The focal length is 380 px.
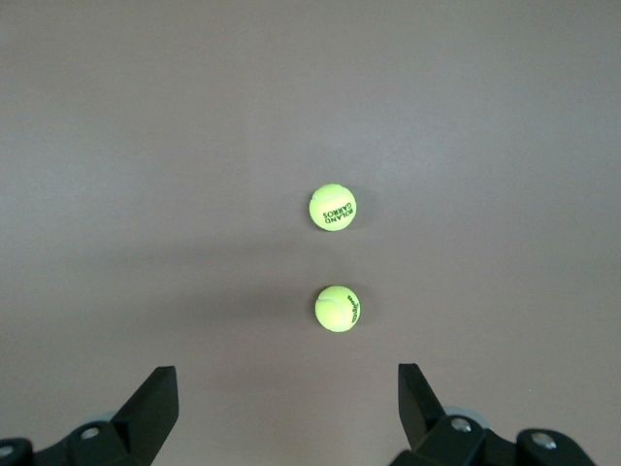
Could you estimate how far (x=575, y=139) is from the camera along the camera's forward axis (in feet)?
1.82

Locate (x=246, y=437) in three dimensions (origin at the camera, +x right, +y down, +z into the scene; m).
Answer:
(-0.112, 0.344, 0.633)

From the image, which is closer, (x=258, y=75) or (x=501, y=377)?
(x=258, y=75)

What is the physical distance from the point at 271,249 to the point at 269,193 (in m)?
0.09

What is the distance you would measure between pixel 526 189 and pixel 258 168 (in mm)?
410

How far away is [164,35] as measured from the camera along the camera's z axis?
0.56m

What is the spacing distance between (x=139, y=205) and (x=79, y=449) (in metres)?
0.55

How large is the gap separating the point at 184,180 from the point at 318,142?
215mm

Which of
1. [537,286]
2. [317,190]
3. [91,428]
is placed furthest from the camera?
[537,286]

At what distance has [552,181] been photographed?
56.4cm

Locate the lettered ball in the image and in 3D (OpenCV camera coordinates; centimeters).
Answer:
(333, 207), at (2.8, -3.8, 52.3)

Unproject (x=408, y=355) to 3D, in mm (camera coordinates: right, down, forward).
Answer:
(154, 196, 605)

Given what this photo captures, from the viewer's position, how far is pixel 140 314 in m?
0.61

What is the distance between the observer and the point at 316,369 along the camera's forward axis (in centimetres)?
61.4

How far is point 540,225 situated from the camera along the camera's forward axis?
57.3 cm

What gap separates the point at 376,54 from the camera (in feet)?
1.81

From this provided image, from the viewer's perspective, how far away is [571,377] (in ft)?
1.97

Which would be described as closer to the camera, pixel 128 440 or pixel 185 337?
pixel 128 440
